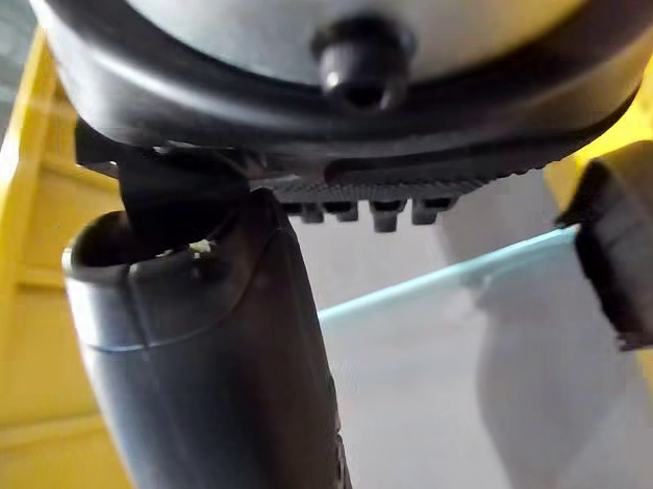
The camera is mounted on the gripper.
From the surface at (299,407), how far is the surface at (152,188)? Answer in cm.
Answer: 5.8 centimeters.
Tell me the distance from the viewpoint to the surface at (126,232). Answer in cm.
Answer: 7.0 centimeters.
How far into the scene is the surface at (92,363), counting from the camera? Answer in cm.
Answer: 6.1 centimeters.
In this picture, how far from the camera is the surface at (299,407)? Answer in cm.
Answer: 7.4 centimeters.
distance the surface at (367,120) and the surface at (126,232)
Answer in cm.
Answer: 5.6 centimeters.
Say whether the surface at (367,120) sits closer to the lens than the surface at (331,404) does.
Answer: Yep.
